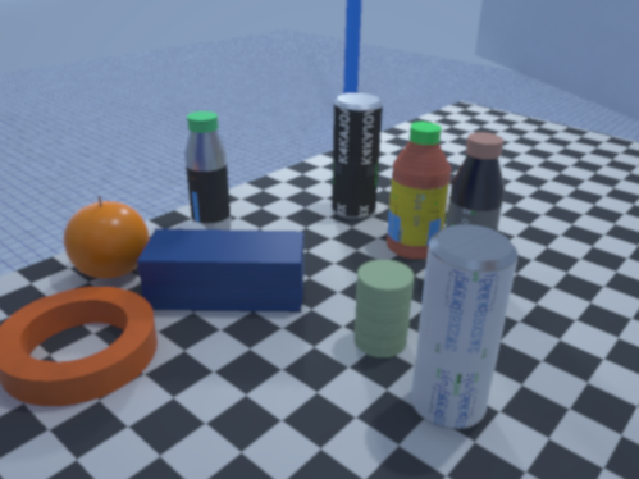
Guess how far point (400, 345) is from the lens.
(A) 0.293 meters
(B) 0.457 meters
(C) 0.188 meters
(B)
Order the cylinder at (383, 308) and the bottle at (418, 192) by distance to the camera: which is closest?
(A) the bottle
(B) the cylinder
(B)
Camera distance of the can at (356, 154)?
(A) 0.624 meters
(B) 0.069 meters
(C) 0.144 meters
(D) 0.300 meters
(A)
Need depth of point (366, 162) from the camera.
(A) 0.114 meters
(B) 0.357 meters
(C) 0.631 meters
(D) 0.202 meters
(C)
Which has the larger depth value, point (255, 173) or point (460, 136)?
(A) point (255, 173)
(B) point (460, 136)
(A)
